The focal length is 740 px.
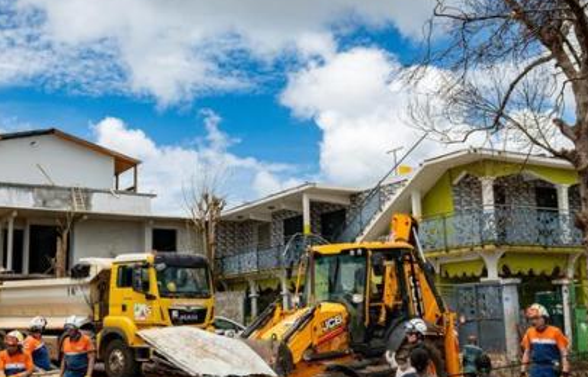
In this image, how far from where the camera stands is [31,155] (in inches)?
1260

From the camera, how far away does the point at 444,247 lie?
75.9 feet

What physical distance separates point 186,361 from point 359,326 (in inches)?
128

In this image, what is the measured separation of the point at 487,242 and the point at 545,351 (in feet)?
41.2

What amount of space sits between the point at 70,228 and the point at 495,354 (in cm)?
1683

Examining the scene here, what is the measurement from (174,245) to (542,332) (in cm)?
2317

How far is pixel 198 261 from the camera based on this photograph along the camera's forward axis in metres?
17.2

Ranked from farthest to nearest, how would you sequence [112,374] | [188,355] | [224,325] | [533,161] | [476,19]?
[533,161] > [224,325] > [112,374] > [476,19] > [188,355]

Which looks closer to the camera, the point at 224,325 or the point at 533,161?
the point at 224,325

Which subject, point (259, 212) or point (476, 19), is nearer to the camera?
point (476, 19)

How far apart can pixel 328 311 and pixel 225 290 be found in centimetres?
2127

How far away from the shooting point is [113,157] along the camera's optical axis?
112 ft

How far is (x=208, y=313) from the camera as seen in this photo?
56.1ft

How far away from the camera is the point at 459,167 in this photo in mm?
24407

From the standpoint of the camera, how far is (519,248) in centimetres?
2254

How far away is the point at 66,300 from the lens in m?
17.7

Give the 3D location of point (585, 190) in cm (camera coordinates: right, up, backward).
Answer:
(494, -4, -1294)

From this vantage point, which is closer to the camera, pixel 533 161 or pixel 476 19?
pixel 476 19

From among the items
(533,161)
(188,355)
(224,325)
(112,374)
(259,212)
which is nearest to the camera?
(188,355)

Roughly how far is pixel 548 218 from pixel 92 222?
17.2 m

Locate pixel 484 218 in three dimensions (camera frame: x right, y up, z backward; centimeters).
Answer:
(556, -88, -2215)

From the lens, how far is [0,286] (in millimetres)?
18969

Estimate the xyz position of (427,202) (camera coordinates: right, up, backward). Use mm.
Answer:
(4535, -475, -25640)
